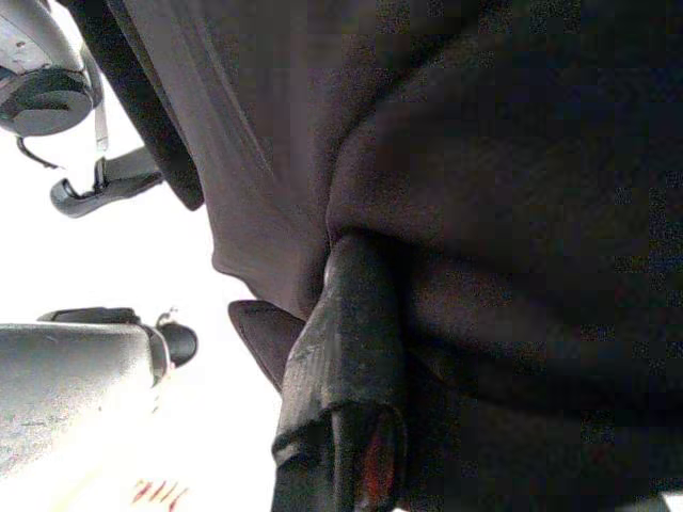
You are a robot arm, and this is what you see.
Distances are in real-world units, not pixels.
d(the point at (28, 149), the point at (524, 303)):
57.6 cm
depth to the point at (65, 133):
47.7 cm
the point at (383, 153) or the point at (85, 219) nearer camera:
the point at (383, 153)
estimated depth of the point at (28, 149):
48.4 cm
depth reading for the point at (413, 490):
6.0 cm
depth at the point at (482, 191):
6.4 cm
the point at (524, 303) camera distance:
6.7 cm
